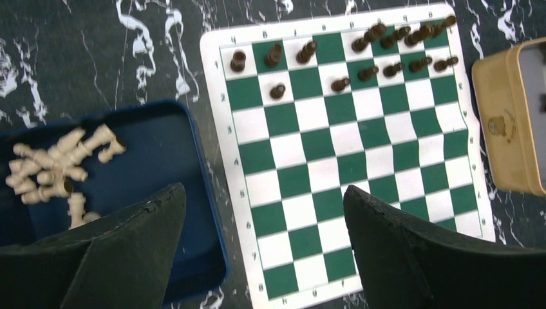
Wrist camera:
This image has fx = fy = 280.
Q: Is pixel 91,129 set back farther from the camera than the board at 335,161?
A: No
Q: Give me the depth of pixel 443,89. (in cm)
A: 36.0 centimetres
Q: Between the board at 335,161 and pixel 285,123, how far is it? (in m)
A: 0.075 metres
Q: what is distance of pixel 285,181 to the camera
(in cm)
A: 32.4 centimetres
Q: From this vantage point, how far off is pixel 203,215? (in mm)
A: 308 millimetres
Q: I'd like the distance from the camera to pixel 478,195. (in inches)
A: 14.5 inches
